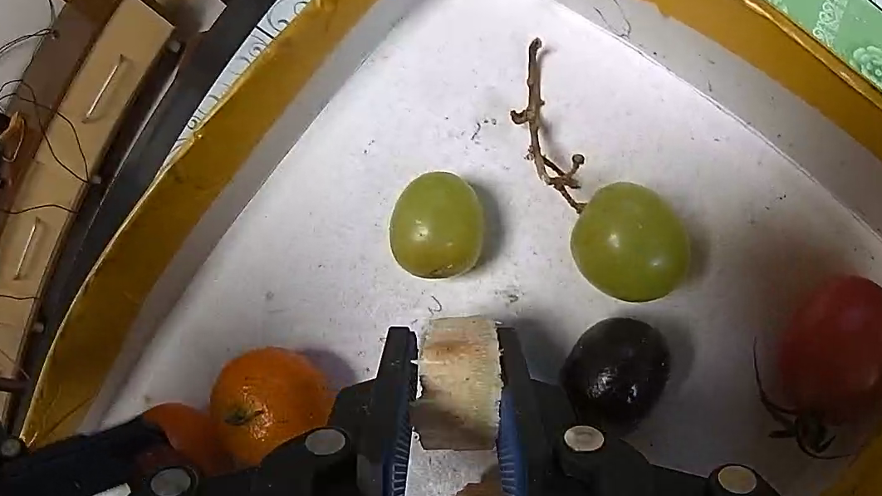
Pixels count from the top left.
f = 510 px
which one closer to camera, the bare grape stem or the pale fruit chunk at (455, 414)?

the pale fruit chunk

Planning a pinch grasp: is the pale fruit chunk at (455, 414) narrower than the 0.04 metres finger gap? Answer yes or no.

yes

